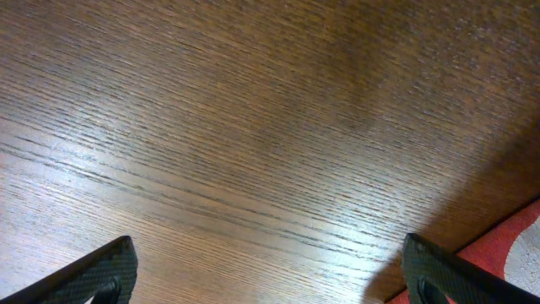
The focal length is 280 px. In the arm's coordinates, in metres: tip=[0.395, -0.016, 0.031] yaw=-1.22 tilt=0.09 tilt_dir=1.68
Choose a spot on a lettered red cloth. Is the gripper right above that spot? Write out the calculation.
Lettered red cloth: pixel (503, 252)
Going straight down, the gripper lands at: (276, 188)
Gap right in the picture ≈ 0.104 m
Gap up in the picture ≈ -0.021 m
Picture right, in the arm's axes = (cos(yaw), sin(yaw)) = (cos(-1.22), sin(-1.22)) = (0.344, -0.939)
Picture up, in the arm's axes = (-sin(yaw), cos(yaw)) = (0.939, 0.344)
Move = gap right × picture right + gap up × picture up = 0.104 × (0.344, -0.939) + (-0.021) × (0.939, 0.344) = (0.016, -0.105) m
Target = tip + move = (0.395, -0.016) + (0.016, -0.105) = (0.411, -0.121) m
Distance to move = √(0.016² + (-0.105)²) = 0.106 m
Lined up (within 0.02 m)? 0.106 ≥ 0.02, so no
